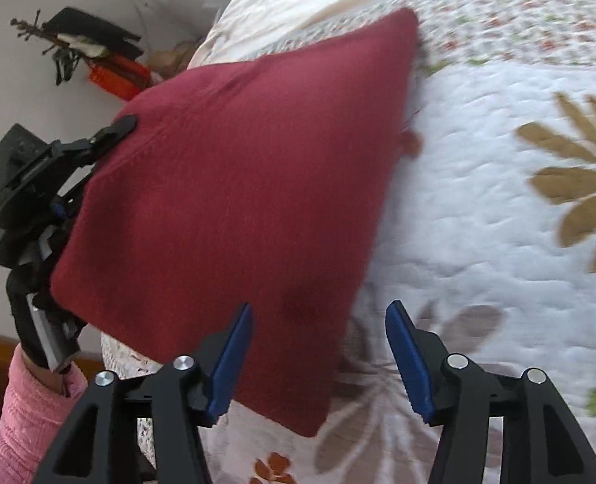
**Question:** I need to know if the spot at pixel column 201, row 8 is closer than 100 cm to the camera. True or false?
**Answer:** False

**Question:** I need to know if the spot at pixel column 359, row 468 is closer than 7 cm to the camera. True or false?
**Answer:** False

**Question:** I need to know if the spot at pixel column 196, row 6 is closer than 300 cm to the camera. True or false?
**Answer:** True

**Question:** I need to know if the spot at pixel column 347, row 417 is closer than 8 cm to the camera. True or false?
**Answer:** False

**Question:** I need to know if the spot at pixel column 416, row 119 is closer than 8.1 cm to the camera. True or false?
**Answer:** False

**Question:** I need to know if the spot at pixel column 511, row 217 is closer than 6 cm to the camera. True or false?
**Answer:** False

